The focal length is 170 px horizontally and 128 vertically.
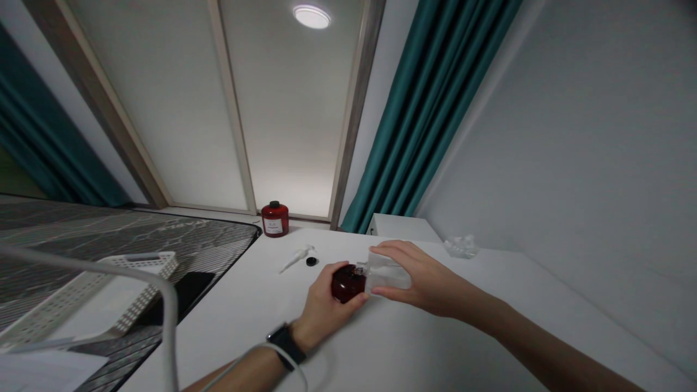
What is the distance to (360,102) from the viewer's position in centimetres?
99.7

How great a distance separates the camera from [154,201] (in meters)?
1.689

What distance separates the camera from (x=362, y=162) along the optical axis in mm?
1183

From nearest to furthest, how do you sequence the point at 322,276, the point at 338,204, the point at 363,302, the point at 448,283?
1. the point at 448,283
2. the point at 363,302
3. the point at 322,276
4. the point at 338,204

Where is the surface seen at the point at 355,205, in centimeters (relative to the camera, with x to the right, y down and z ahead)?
(5.7, 7.4, 136.8)

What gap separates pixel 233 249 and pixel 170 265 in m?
0.177

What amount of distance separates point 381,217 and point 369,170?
44.9 centimetres

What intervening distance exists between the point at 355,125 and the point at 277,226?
3.182 feet

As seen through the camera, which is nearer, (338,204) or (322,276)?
(322,276)

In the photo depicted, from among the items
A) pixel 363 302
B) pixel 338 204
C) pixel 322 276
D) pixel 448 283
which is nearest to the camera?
pixel 448 283

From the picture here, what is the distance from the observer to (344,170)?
1293mm

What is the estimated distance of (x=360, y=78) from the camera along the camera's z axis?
0.928 metres

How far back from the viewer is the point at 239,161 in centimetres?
142.6

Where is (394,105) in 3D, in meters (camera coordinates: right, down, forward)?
(0.244, -0.654, 0.905)

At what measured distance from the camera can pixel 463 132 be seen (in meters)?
1.144

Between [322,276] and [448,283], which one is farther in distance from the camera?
[322,276]

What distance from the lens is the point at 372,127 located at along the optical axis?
101.9cm

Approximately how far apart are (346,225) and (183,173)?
5.387 feet

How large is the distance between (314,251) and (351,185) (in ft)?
2.941

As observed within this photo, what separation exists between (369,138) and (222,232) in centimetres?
103.3

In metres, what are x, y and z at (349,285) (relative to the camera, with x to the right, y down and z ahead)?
(0.002, 0.192, 0.283)

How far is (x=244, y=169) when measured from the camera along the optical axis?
4.865ft
